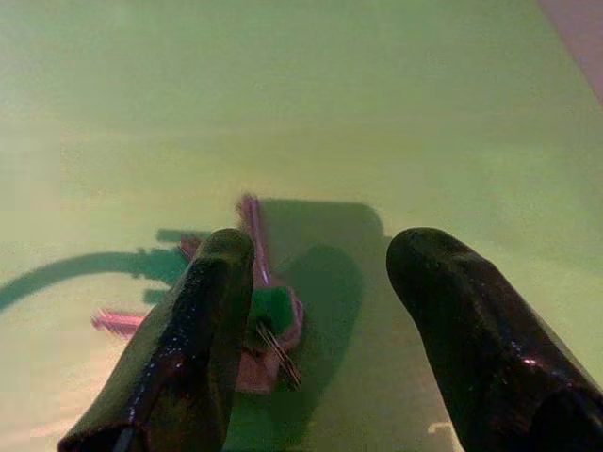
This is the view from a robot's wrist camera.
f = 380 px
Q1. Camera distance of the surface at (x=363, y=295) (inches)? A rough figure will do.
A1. 5in

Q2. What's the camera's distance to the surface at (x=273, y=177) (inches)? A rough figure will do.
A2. 5in

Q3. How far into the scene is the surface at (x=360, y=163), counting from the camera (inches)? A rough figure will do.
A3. 6in

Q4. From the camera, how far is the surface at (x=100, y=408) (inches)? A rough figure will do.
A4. 2in

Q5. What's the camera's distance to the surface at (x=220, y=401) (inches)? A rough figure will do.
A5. 3in

